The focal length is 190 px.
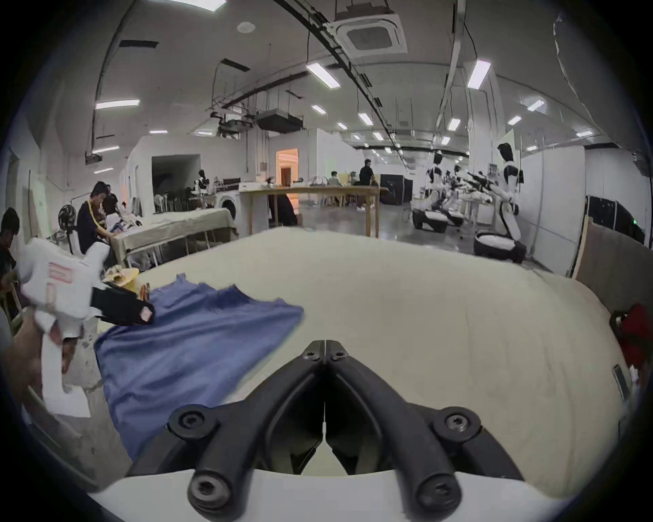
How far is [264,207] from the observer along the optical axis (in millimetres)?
2701

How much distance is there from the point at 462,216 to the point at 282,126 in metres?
6.475

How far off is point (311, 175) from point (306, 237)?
640.3 centimetres

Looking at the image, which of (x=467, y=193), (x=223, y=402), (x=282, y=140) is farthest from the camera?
(x=282, y=140)

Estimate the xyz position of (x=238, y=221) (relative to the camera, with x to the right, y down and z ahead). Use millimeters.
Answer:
(-1206, -553, 2440)

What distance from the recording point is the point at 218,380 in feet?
0.748

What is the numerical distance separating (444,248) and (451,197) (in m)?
2.400

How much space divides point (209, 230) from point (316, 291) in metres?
1.811

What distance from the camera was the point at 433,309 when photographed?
0.411 m

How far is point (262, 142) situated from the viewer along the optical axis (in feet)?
21.634

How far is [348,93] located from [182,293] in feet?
26.840

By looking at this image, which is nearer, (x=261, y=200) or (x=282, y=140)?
(x=261, y=200)

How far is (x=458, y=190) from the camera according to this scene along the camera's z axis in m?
3.597

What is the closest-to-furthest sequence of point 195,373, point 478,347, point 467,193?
point 195,373 < point 478,347 < point 467,193

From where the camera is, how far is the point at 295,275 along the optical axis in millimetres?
595

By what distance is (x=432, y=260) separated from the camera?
72.5 cm

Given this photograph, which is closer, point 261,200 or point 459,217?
point 261,200

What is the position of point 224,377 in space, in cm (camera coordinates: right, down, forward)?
(-15.7, 17.9, 23.5)

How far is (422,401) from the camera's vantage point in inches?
7.84

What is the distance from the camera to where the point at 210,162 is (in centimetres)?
557.6

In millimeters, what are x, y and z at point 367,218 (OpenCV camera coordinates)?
(396, -413, 1796)

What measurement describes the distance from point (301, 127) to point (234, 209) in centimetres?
576.5

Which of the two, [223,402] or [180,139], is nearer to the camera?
[223,402]
